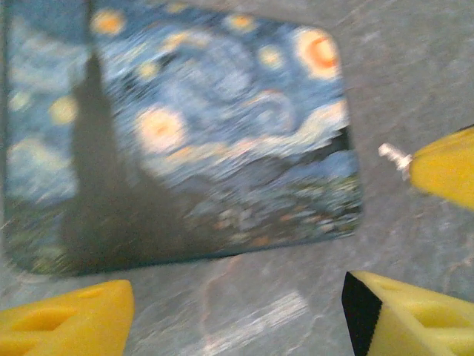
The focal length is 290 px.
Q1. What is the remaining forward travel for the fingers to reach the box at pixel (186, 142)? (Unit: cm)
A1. 6.2 cm

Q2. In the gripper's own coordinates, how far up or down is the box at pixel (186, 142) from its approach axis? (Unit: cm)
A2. up 2.8 cm

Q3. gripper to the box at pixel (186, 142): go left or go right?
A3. left

